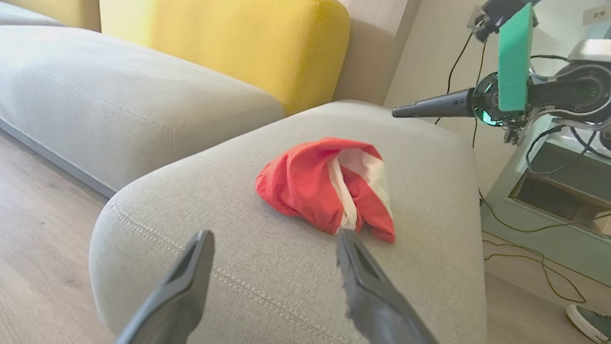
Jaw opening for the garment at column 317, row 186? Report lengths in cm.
11.7 cm

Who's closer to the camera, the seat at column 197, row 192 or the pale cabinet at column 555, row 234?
The seat

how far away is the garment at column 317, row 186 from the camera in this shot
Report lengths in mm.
377 mm

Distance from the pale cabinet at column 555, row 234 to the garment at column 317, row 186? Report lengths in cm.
129.1 cm

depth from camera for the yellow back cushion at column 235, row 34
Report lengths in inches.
43.9 in

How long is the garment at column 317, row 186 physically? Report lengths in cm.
16.6 cm

